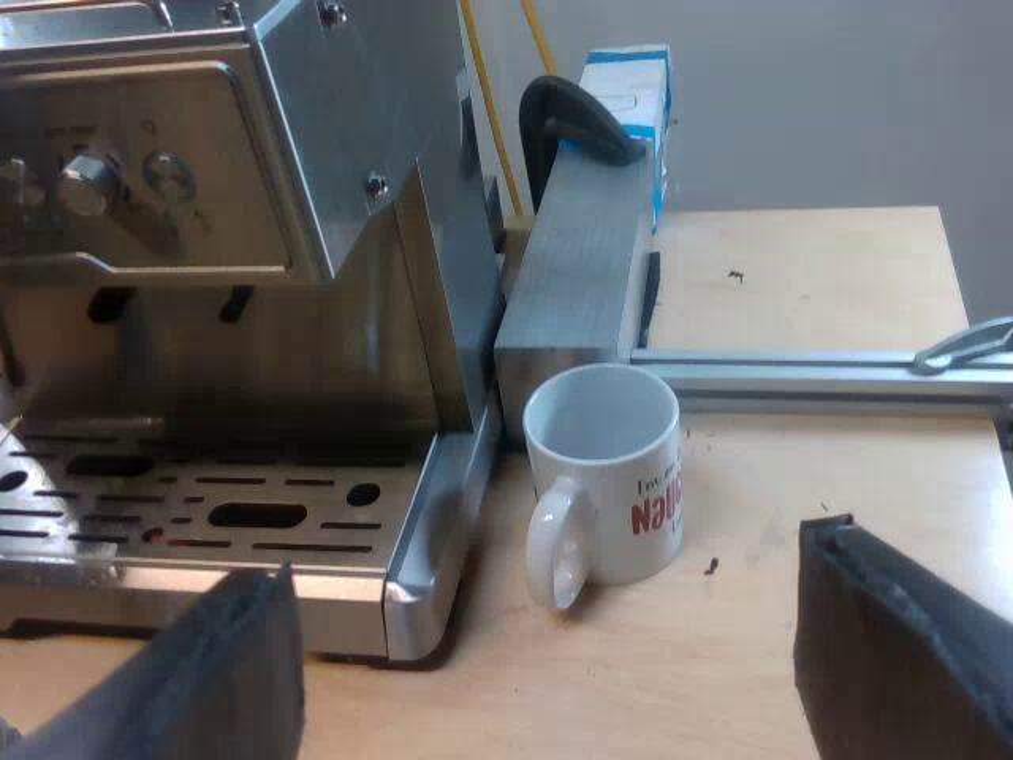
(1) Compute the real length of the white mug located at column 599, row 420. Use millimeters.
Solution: 120mm
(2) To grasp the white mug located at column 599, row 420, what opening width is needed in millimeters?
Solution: 77mm
